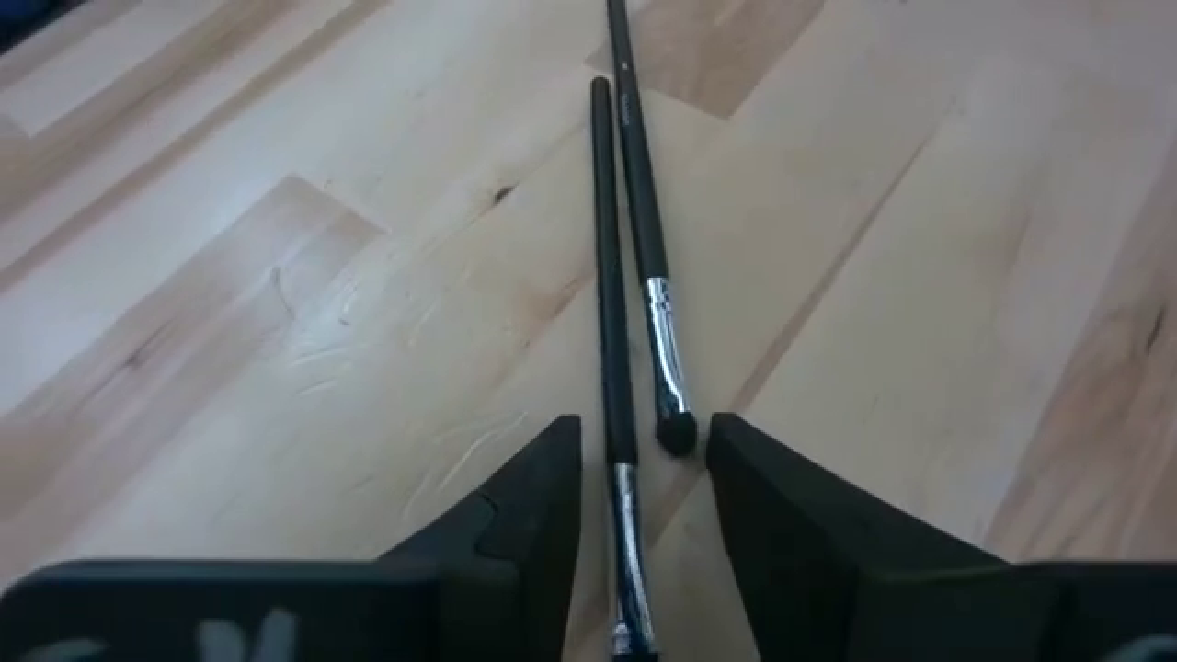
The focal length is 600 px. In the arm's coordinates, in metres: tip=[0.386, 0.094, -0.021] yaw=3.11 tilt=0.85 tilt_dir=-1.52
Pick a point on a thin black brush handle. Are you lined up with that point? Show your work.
Thin black brush handle: pixel (611, 278)
Where the gripper would land if lowered vertically: (647, 434)
Offset right in the image: about -0.005 m
Offset up in the image: about 0.028 m
Image right, in the arm's axes = (cos(yaw), sin(yaw)) = (cos(3.11), sin(3.11)) = (-1.000, 0.032)
Image up, in the arm's axes = (-sin(yaw), cos(yaw)) = (-0.032, -1.000)
Move = offset right * image right + offset up * image up = -0.005 * (-1.000, 0.032) + 0.028 * (-0.032, -1.000) = (0.004, -0.028) m
Goal = tip + move = (0.386, 0.094) + (0.004, -0.028) = (0.390, 0.066) m
Distance to move = sqrt(0.004^2 + (-0.028)^2) = 0.028 m
Lined up (within 0.02 m)? 0.028 >= 0.02, so no
